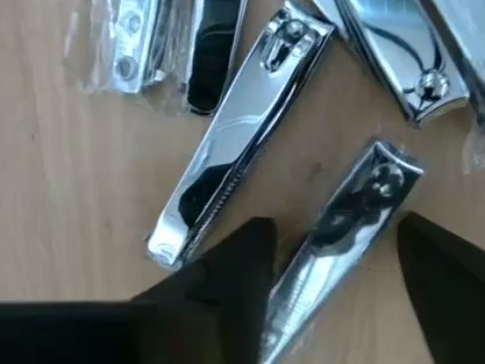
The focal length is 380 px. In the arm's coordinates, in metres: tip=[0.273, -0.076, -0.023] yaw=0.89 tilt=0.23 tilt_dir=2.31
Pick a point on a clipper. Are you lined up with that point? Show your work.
Clipper: at (287, 51)
Going straight down, the gripper lands at: (334, 224)
Offset right in the image ≈ -0.014 m
Offset up in the image ≈ 0.047 m
Image right, in the arm's axes = (cos(yaw), sin(yaw)) = (cos(0.89), sin(0.89)) = (0.629, 0.777)
Image up, in the arm's axes = (-sin(yaw), cos(yaw)) = (-0.777, 0.629)
Move = offset right × image right + offset up × image up = -0.014 × (0.629, 0.777) + 0.047 × (-0.777, 0.629) = (-0.045, 0.019) m
Target = tip + move = (0.273, -0.076) + (-0.045, 0.019) = (0.228, -0.057) m
Length of the move = √((-0.045)² + 0.019²) = 0.049 m
Lined up (within 0.02 m)? 0.049 ≥ 0.02, so no
